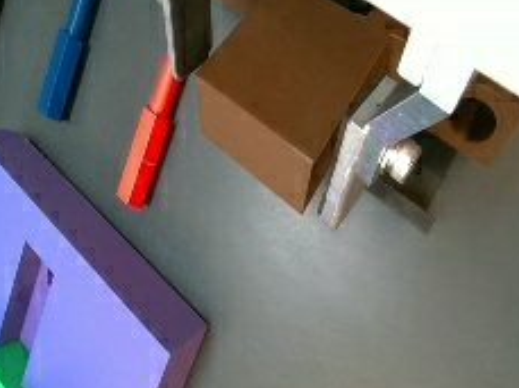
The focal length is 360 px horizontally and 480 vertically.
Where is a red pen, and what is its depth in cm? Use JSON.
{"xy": [155, 128], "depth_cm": 25.5}
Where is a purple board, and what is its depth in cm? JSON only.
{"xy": [114, 348], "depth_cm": 22.7}
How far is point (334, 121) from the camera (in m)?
0.14
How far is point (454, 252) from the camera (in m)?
0.20
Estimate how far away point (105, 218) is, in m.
0.30
